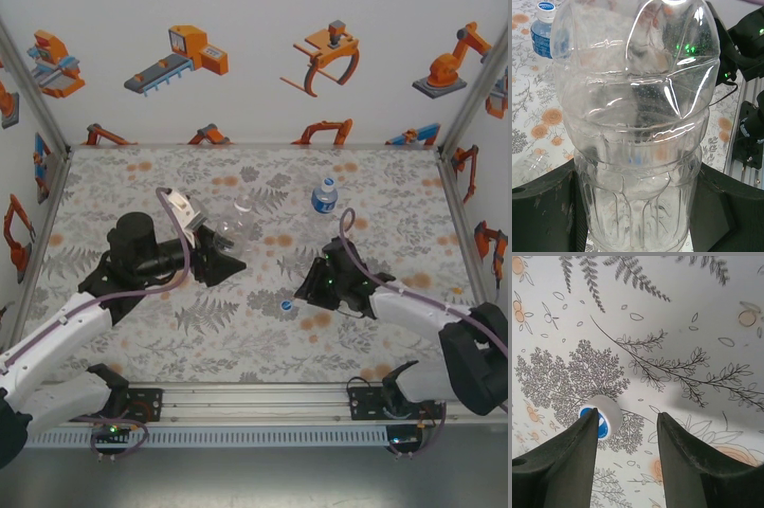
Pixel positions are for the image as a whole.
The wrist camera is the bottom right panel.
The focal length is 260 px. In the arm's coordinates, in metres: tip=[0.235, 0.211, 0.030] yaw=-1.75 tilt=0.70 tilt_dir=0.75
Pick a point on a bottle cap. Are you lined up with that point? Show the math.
Bottle cap: pixel (604, 421)
Going straight down, the gripper lands at: (647, 400)
Gap right in the picture ≈ -0.024 m
Gap up in the picture ≈ -0.018 m
Picture right, in the arm's axes = (cos(yaw), sin(yaw)) = (cos(-1.75), sin(-1.75)) = (-0.178, -0.984)
Picture up, in the arm's axes = (-sin(yaw), cos(yaw)) = (0.984, -0.178)
Move = gap right × picture right + gap up × picture up = -0.024 × (-0.178, -0.984) + (-0.018) × (0.984, -0.178) = (-0.013, 0.027) m
New position = tip + move = (0.235, 0.211) + (-0.013, 0.027) = (0.222, 0.238) m
Distance to move = √((-0.013)² + 0.027²) = 0.030 m
Lined up (within 0.02 m)? 0.030 ≥ 0.02, so no
